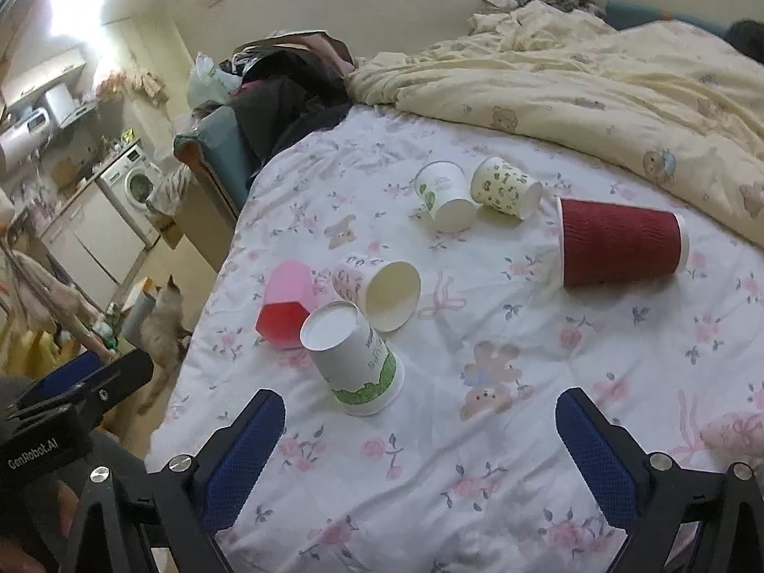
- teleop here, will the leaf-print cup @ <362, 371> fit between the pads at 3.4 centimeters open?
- No
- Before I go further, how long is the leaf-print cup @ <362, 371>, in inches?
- Around 3.9 inches
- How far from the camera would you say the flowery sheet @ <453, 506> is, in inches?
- Around 8.0 inches
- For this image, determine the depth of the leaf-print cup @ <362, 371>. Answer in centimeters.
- Around 25.5 centimeters
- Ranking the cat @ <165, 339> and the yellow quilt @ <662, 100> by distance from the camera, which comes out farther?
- The cat
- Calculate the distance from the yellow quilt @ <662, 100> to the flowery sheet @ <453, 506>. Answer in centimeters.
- Around 68.4 centimeters
